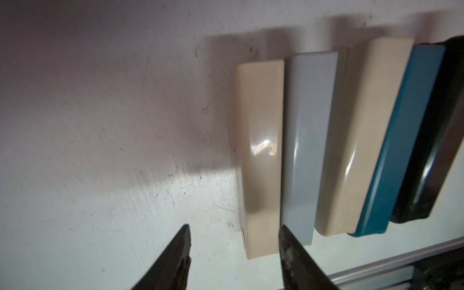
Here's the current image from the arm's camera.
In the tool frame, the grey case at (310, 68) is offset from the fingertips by 1.7in right, 3.2in up and 1.3in forward.
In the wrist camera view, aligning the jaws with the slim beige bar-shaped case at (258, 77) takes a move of 0.5in right and 3.1in up.
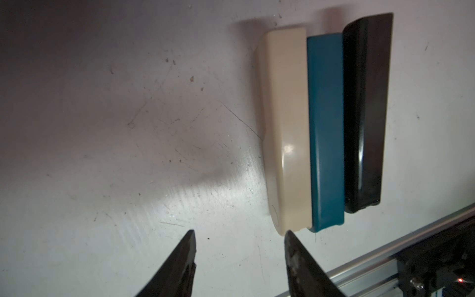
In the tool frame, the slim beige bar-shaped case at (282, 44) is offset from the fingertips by 1.1in right, 3.7in up and 2.0in forward.
